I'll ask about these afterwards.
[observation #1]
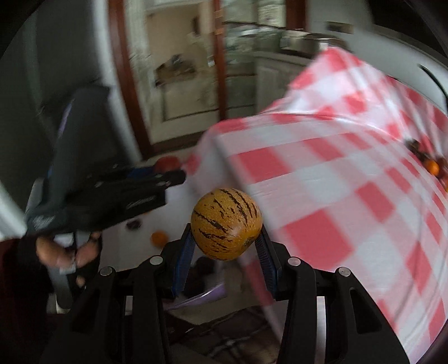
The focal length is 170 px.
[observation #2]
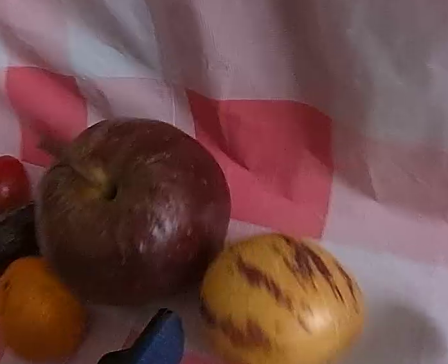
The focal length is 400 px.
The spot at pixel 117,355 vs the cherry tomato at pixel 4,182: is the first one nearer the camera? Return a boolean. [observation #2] True
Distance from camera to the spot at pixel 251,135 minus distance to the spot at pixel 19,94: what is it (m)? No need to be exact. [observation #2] -0.04
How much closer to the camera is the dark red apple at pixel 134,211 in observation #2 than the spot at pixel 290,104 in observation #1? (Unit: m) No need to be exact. 0.19
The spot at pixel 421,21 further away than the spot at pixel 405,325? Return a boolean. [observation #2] False
